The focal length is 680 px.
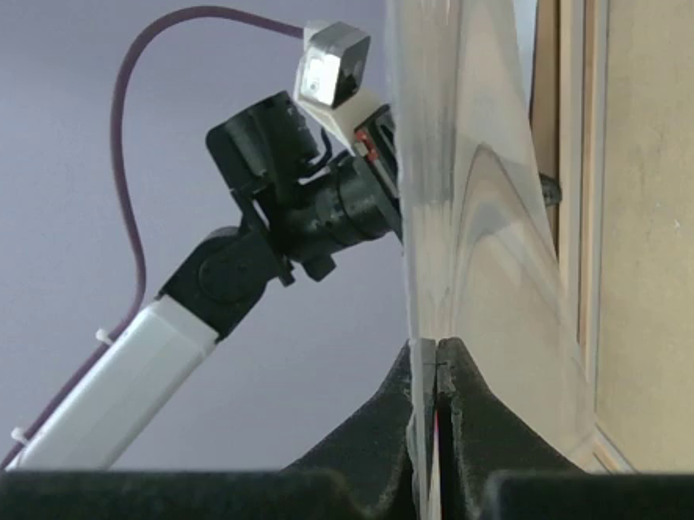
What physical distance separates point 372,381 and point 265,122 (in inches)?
17.83

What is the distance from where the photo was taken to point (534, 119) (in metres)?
0.492

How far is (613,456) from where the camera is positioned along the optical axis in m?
0.415

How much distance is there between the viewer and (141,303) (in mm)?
838

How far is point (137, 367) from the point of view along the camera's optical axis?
1.646 feet

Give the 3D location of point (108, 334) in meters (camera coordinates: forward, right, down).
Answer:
(0.535, -0.176, 0.056)

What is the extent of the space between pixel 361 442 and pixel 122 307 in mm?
792

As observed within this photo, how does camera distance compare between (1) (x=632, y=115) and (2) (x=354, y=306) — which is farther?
(2) (x=354, y=306)

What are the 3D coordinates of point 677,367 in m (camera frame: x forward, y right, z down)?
(0.337, 0.174, 0.057)

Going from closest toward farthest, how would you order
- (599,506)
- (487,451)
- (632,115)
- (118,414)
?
(599,506)
(487,451)
(632,115)
(118,414)

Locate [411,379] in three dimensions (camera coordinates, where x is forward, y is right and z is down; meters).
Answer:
(0.112, 0.011, 0.020)

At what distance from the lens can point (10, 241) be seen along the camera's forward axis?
32.33 inches

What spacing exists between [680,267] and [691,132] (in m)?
0.068

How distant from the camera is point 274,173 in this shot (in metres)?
0.493

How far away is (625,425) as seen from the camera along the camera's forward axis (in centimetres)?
40.4

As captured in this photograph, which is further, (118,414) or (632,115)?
(118,414)

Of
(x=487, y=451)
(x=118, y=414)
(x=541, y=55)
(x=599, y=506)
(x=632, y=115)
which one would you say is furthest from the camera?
(x=118, y=414)

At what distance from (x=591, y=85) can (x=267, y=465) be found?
2.097ft

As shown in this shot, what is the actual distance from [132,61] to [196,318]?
427 mm

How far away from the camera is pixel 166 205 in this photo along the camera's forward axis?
83.0 centimetres

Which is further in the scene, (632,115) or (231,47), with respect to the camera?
(231,47)

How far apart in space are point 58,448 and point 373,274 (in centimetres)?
43.2

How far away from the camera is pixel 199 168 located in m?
0.827
